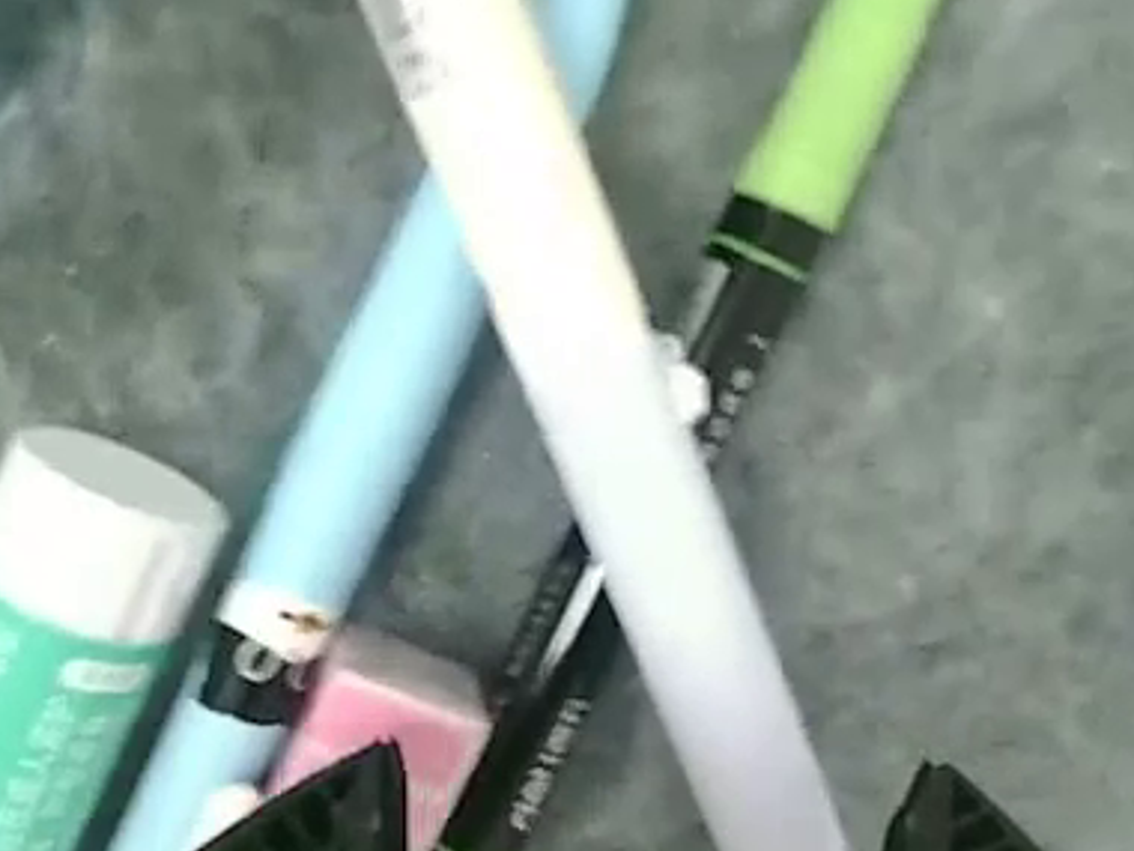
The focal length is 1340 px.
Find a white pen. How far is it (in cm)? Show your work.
Pixel: (571, 401)
Edge pixels: (545, 440), (668, 388)
Apparent span = sqrt((668 - 545)^2 + (440 - 388)^2) = 134 px
True span ≈ 1.2 cm
Depth = focal length * true span / apparent span = 1340 * 1.2 / 134 = 12.0 cm
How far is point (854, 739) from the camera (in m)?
0.150
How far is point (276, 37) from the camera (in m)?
0.122
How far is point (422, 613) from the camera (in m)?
0.140
